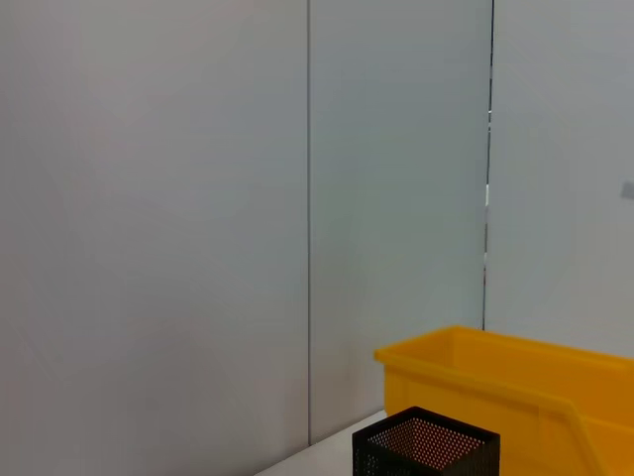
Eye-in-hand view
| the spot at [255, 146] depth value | 56.7 centimetres |
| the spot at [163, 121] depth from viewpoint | 49.4 centimetres |
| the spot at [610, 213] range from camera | 83.0 centimetres |
